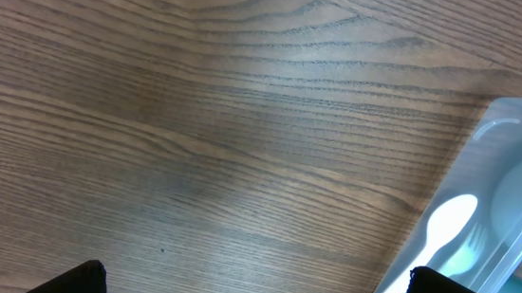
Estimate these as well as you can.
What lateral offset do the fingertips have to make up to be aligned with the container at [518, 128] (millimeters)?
right by 219 mm
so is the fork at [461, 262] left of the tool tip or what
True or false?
false
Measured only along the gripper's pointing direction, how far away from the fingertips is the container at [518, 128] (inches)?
6.9 in
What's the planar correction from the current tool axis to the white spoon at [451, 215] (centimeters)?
right by 16.9 cm and down by 8.3 cm
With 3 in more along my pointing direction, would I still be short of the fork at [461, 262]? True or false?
true
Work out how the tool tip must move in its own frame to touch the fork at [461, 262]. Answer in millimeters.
right by 195 mm, down by 138 mm and forward by 154 mm
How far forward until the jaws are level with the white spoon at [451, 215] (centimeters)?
15.2 cm
